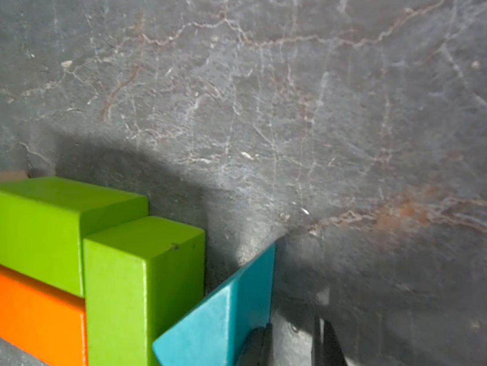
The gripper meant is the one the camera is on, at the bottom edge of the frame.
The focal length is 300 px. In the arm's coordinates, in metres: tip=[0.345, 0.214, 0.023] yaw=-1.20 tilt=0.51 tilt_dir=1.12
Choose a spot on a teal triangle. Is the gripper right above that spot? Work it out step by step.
Teal triangle: at (214, 339)
Going straight down, the gripper lands at: (311, 330)
Error right in the picture ≈ -0.019 m
Error up in the picture ≈ 0.012 m, after correcting for the viewing angle (in raw pixels, the point is below the landing spot)
Picture right, in the arm's axes = (cos(yaw), sin(yaw)) = (cos(-1.20), sin(-1.20)) = (0.362, -0.932)
Picture up, in the arm's axes = (-sin(yaw), cos(yaw)) = (0.932, 0.362)
Move = error right × picture right + error up × picture up = -0.019 × (0.362, -0.932) + 0.012 × (0.932, 0.362) = (0.004, 0.022) m
Target = tip + move = (0.345, 0.214) + (0.004, 0.022) = (0.349, 0.236) m
Length of the move = √(0.004² + 0.022²) = 0.022 m
Lined up (within 0.02 m)? 0.022 ≥ 0.02, so no
